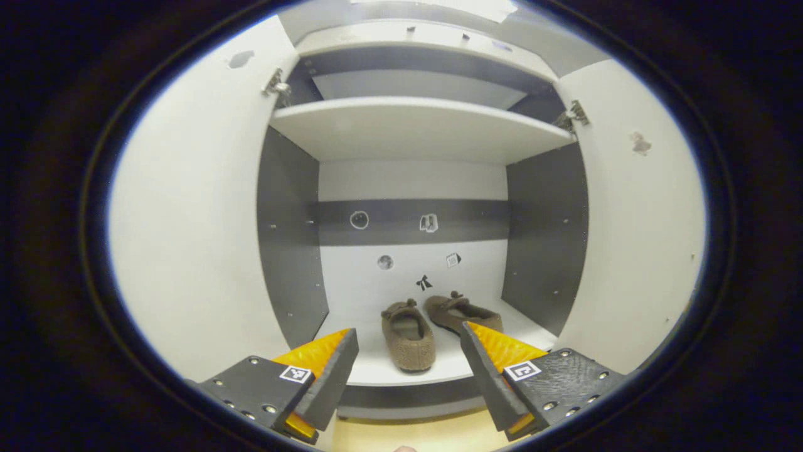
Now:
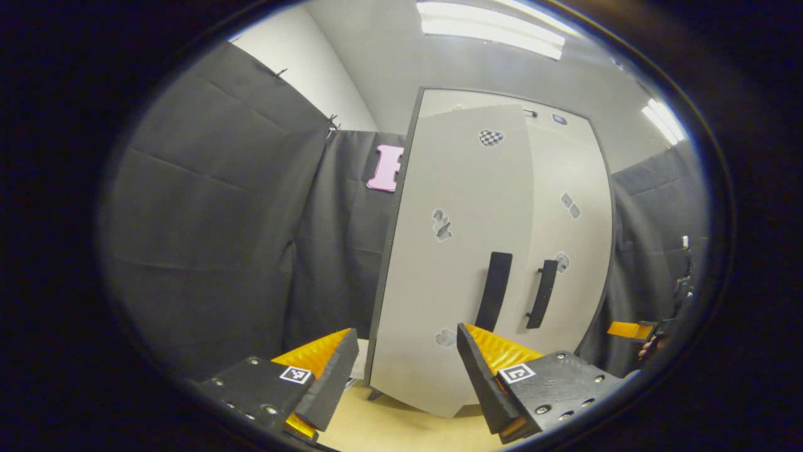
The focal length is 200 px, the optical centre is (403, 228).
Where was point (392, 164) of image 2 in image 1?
hidden
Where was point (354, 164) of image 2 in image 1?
hidden
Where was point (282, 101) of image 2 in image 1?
out of view
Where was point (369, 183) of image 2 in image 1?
hidden
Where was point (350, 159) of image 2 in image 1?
hidden
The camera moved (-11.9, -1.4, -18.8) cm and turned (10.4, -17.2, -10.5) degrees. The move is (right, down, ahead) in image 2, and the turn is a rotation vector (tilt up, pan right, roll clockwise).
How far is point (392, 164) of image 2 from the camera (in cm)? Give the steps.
Same point in image 1: hidden, so can't triangulate
Depth ~ 116.6 cm
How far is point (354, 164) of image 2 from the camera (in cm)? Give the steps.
Same point in image 1: hidden, so can't triangulate
Depth ~ 118.4 cm
